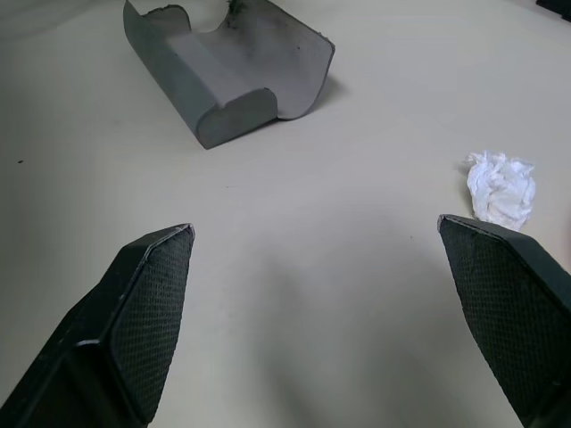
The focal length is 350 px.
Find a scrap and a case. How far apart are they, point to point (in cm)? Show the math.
Scrap: pixel (502, 186), depth ~ 20.5 cm
Case: pixel (227, 71), depth ~ 30.1 cm
Difference in the image plane ~ 20.4 cm
Depth difference = 30.1 - 20.5 = 9.6 cm
Straight-line distance = sqrt(difference in the image plane**2 + depth difference**2) = sqrt(20.4**2 + 9.6**2) = 22.5 cm
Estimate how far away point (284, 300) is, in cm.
17.0
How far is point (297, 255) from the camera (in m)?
0.185
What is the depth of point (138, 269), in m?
0.067
